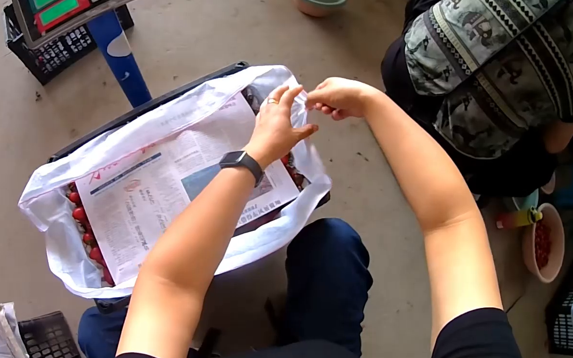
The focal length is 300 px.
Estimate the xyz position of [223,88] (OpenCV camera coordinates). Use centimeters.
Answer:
(-12.0, -17.7, 55.0)

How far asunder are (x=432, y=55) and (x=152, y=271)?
683mm

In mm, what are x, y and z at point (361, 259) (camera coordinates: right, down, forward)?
(150, 156, 555)

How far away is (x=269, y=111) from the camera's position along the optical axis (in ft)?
1.468

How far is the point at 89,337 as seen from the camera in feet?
1.417

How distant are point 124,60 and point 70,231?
1.215 feet

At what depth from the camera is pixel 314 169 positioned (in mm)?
458

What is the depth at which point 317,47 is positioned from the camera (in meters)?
1.136

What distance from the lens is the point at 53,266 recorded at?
409mm

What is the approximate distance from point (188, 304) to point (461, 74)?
64.7 cm

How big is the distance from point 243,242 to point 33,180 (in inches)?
16.69

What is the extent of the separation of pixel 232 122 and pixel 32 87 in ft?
3.478

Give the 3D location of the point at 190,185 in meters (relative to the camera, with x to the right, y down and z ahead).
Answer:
(-0.169, 0.012, 0.505)

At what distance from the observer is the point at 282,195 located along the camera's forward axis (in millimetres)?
545

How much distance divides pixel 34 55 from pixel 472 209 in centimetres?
146.6

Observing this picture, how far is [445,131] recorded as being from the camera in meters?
0.632

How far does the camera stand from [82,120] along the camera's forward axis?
0.851 meters

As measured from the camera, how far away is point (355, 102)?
0.411 m
